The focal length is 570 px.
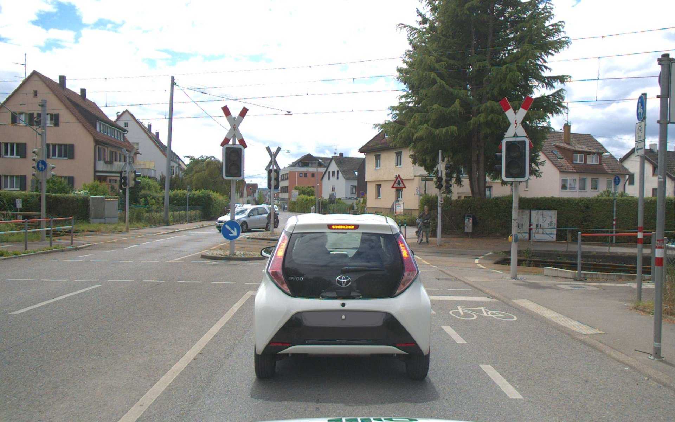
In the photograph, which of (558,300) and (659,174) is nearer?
(558,300)

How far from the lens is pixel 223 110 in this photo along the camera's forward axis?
1664 centimetres

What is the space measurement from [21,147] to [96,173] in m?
6.85

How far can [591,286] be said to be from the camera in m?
12.1

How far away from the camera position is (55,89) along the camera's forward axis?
179ft

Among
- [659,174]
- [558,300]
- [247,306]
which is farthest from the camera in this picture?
[659,174]

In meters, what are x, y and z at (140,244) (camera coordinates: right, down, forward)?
(-8.10, 1.41, 22.65)

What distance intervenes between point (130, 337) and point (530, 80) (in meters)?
23.8

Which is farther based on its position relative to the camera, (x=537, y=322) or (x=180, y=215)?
(x=180, y=215)

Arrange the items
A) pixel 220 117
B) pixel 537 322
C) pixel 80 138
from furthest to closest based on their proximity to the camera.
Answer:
pixel 80 138 → pixel 220 117 → pixel 537 322

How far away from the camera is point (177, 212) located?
4444 centimetres

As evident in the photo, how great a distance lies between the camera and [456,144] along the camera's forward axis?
2625 cm

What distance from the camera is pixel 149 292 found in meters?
10.2

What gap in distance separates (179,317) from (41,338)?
6.01 feet

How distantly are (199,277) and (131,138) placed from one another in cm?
7267

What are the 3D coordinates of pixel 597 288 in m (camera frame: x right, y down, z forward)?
(5.29, 1.60, 11.81)

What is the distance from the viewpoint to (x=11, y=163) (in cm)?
5250

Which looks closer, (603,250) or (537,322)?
(537,322)

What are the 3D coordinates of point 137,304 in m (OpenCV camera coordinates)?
(-3.23, 1.45, 8.92)

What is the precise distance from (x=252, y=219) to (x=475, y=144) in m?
13.6

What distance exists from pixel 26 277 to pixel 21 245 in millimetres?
9043

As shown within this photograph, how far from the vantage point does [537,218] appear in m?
26.4

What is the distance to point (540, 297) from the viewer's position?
1029cm
